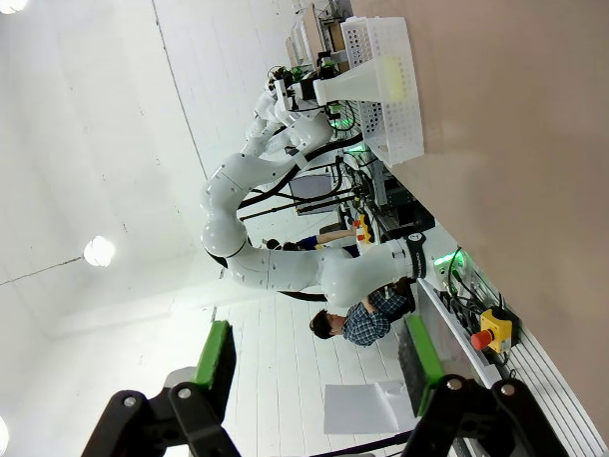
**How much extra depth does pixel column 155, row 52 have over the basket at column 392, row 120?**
Depth difference is 297 cm.

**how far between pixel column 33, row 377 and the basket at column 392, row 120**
Just about 434 cm.

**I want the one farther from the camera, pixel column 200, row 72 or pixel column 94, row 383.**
Looks like pixel column 200, row 72.

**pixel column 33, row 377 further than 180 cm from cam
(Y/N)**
Y

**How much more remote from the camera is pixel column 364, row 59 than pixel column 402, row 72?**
Depth difference is 15 cm.

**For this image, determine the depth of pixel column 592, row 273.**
Depth: 27 cm.

